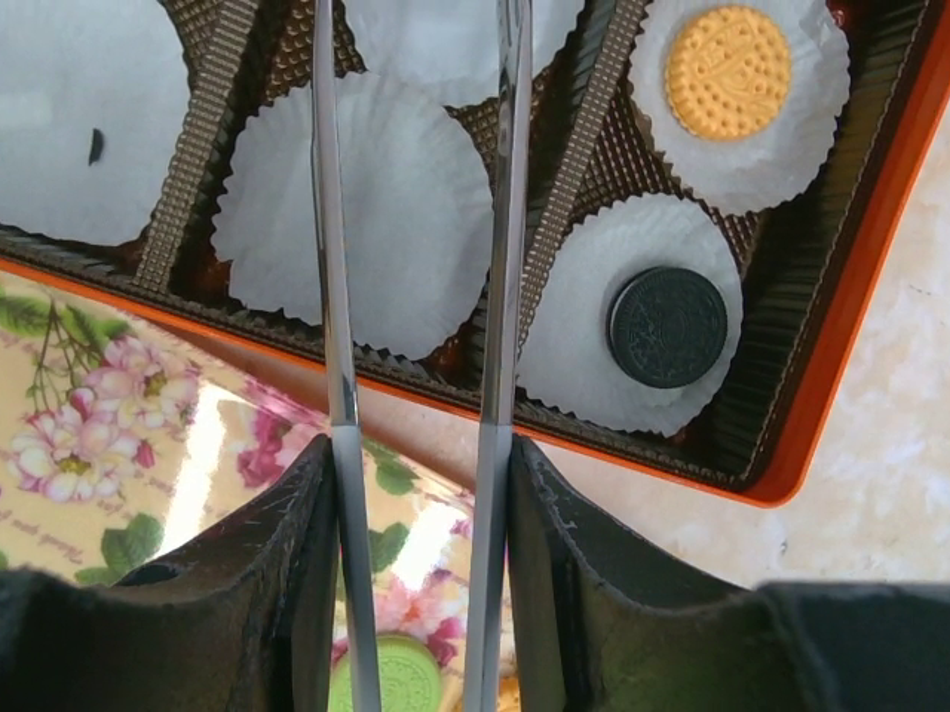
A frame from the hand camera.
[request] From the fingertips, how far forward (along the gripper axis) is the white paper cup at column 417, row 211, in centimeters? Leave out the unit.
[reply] 10.3
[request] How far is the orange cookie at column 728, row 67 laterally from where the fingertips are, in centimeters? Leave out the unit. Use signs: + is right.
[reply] 10.8
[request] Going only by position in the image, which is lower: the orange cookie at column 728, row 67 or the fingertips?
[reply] the fingertips
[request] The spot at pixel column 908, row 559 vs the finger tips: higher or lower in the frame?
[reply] lower
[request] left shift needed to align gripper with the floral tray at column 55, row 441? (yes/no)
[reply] yes
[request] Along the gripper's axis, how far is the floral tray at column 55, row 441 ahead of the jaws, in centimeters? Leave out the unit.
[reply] 3.8
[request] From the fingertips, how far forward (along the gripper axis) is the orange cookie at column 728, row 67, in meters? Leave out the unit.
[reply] 0.154
